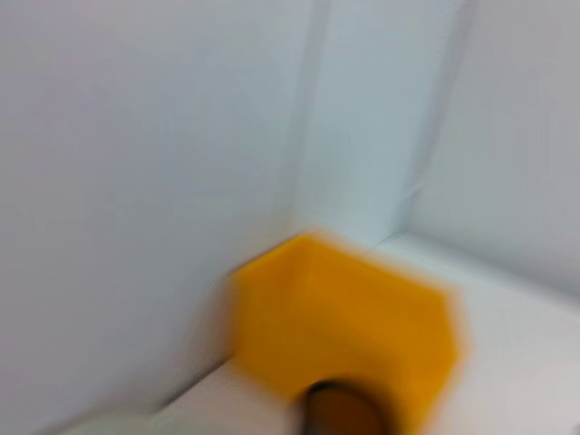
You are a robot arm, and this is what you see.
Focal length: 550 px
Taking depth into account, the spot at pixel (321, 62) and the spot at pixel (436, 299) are 277 mm apart.
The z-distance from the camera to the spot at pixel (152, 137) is 388 mm.
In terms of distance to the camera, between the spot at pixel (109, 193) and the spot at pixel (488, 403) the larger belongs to the spot at pixel (488, 403).
